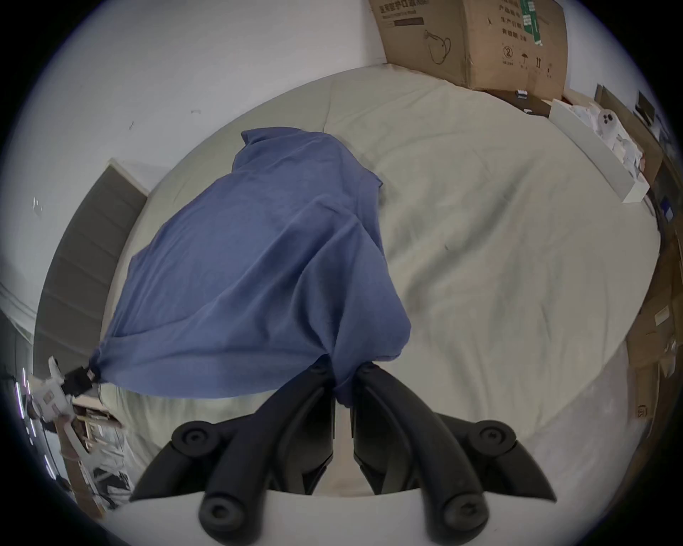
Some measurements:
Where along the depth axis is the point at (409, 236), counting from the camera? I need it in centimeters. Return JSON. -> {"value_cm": 18}
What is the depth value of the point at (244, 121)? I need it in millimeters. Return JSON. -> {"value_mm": 572}
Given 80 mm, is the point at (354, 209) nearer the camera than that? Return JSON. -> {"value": false}
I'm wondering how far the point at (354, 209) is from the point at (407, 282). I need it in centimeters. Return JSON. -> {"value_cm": 10}
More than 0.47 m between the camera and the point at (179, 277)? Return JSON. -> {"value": false}
